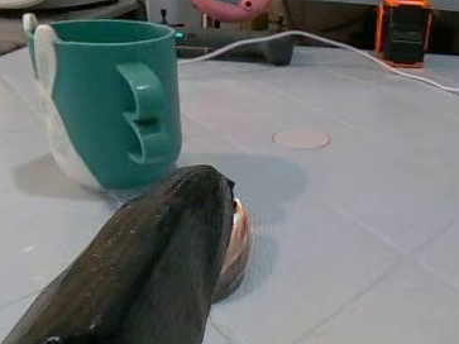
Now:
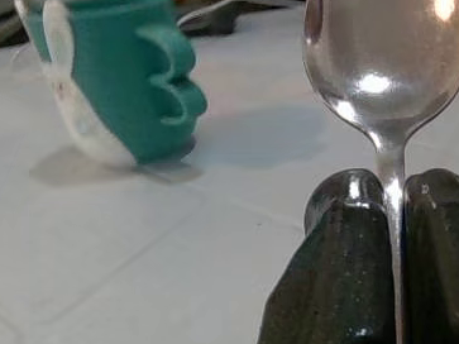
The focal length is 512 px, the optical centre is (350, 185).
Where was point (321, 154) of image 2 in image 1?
[274, 225]
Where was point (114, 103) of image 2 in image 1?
[86, 129]
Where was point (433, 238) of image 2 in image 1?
on the gripper
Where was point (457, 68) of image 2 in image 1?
moved
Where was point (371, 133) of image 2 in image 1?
moved
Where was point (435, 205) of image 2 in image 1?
on the gripper
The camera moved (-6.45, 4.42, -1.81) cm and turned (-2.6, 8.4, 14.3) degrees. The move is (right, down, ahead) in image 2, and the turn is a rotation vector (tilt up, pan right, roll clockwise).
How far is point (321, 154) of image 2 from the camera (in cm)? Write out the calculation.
Match in image 1: (274, 225)
Lens distortion: small
Without the rotation = (274, 225) rotated by (2.6, -8.4, -14.3) degrees = (206, 230)
Shift in x = 206 - 321 = -115 px
Pixels from centre = 206 - 350 = -144 px
Depth = (focal length · move right - pixels from centre · move ahead) / shift = (512 · (-6.45) - (-144) · (-1.81)) / (-115) = (-3302.4 - 260.64) / (-115) = -3563.04 / (-115) = 31.0 cm
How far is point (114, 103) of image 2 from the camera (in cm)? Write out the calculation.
Match in image 1: (86, 129)
Lens distortion: small
Without the rotation = (86, 129) rotated by (2.6, -8.4, -14.3) degrees = (-28, 183)
Shift in x = -28 - 114 = -142 px
Pixels from centre = -28 - 350 = -378 px
Depth = (focal length · move right - pixels from centre · move ahead) / shift = (512 · (-6.45) - (-378) · (-1.81)) / (-142) = (-3302.4 - 684.18) / (-142) = -3986.58 / (-142) = 28.1 cm
